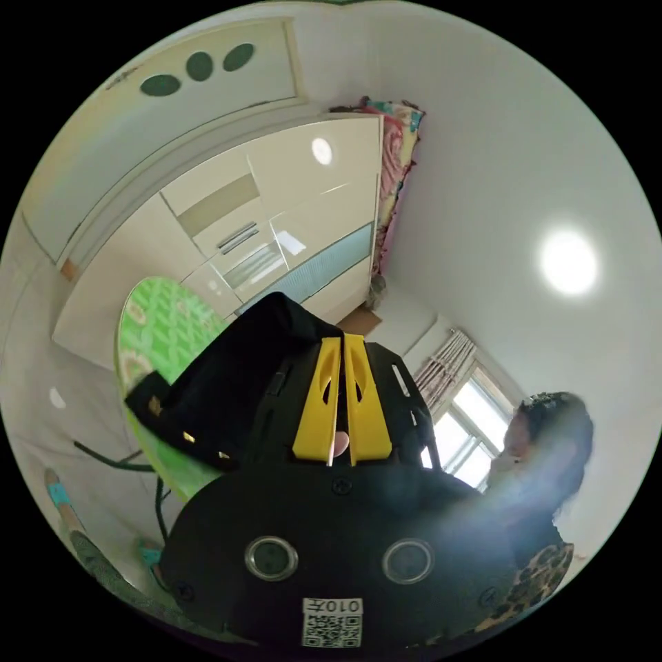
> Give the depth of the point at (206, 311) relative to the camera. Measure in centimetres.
69
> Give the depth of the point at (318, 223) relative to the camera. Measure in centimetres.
110
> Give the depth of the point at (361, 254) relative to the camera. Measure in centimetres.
176
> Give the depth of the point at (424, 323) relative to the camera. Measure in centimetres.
276
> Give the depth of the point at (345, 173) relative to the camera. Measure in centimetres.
91
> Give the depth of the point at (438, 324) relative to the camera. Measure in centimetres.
268
